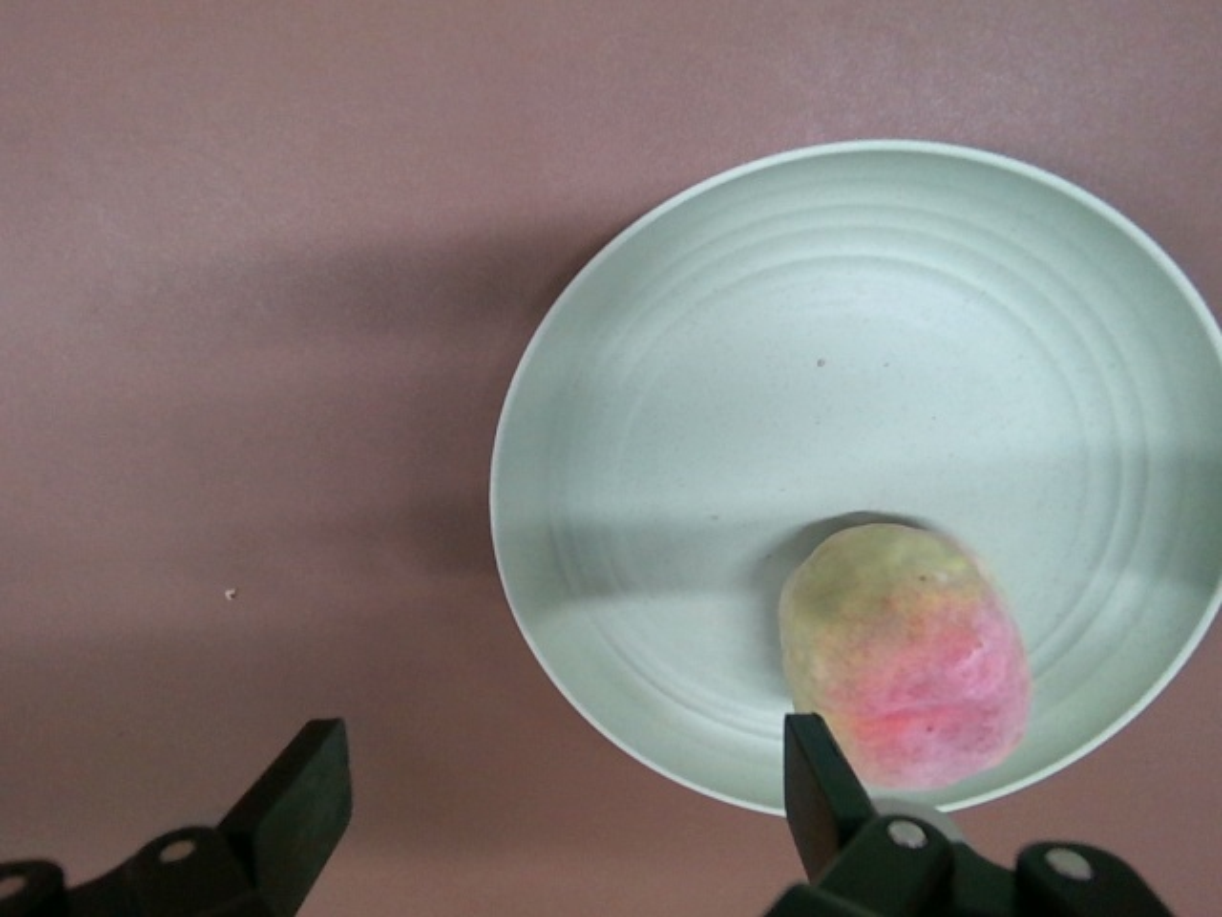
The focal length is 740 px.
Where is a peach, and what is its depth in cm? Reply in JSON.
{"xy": [902, 644], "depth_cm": 20.1}
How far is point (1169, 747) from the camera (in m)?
0.259
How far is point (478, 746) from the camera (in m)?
0.304
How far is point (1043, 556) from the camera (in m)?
0.239
